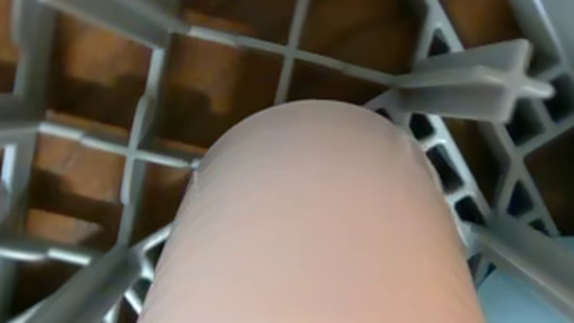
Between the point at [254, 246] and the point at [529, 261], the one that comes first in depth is the point at [254, 246].
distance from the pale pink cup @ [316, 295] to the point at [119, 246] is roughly 10.9 centimetres
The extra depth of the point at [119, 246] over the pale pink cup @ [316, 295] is 9.3 centimetres.
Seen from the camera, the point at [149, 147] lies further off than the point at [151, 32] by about 2.7 centimetres.
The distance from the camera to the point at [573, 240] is 16.8 centimetres.
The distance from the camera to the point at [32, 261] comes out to 18.0 centimetres.
